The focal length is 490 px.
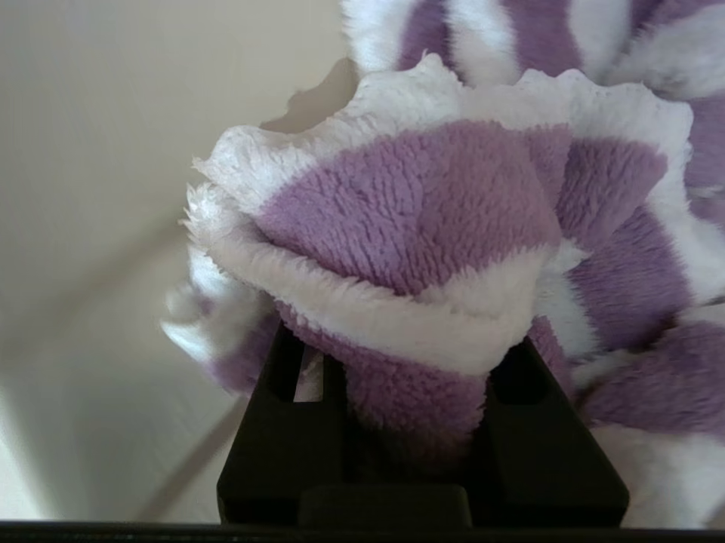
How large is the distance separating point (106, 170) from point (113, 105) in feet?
0.070

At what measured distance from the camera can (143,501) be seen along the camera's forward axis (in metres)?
0.189

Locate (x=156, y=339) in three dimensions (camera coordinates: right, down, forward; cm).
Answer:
(-7.5, 2.5, 17.4)

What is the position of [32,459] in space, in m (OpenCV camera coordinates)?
(-0.133, 0.076, 0.190)

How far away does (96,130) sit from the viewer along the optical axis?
15.8 cm

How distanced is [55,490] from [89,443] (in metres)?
0.028

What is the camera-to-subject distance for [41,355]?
0.590 feet

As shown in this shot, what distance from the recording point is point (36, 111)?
0.160 metres

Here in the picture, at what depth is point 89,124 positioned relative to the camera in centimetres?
15.8

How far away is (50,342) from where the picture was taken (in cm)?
17.9

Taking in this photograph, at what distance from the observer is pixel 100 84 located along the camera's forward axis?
0.156 m

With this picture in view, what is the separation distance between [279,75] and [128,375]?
12.1cm

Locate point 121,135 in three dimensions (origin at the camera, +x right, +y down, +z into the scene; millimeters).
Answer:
(-79, -45, 157)

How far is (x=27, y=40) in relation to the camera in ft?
0.506

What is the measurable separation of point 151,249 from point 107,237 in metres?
0.019

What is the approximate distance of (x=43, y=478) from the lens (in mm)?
189

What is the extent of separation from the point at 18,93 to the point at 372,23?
120 mm
